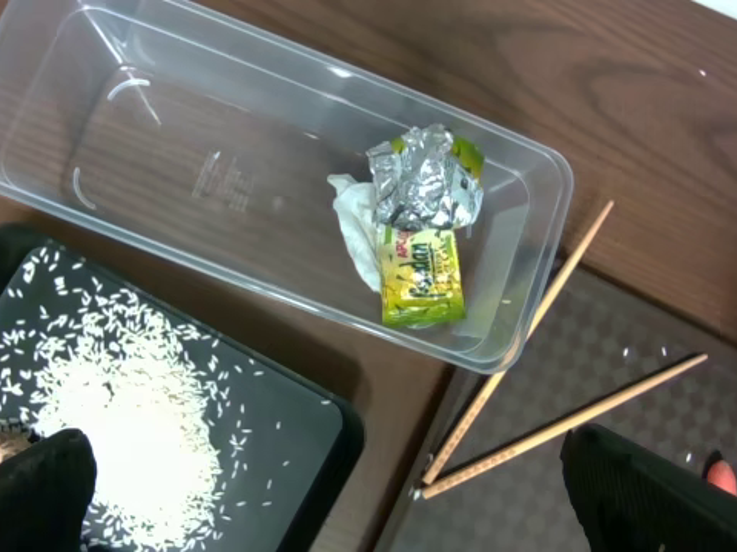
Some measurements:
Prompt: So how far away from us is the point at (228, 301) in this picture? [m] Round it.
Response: 0.35 meters

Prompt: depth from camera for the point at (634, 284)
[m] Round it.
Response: 0.40 meters

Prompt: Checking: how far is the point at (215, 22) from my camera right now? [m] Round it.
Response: 0.26 meters

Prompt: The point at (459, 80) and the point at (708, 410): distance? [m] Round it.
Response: 0.31 meters

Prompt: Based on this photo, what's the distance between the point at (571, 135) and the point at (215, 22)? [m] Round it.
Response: 0.28 meters

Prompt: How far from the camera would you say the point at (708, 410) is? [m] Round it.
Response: 0.39 meters

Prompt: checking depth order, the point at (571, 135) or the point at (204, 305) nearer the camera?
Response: the point at (204, 305)

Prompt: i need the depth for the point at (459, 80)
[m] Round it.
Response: 0.39 meters

